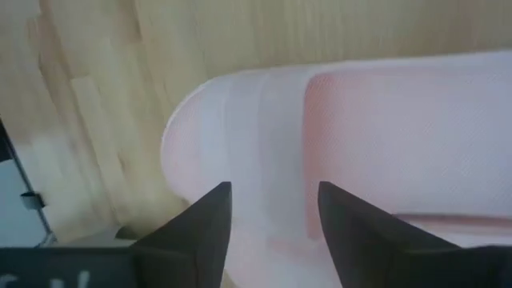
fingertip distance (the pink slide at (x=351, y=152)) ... 67 mm.
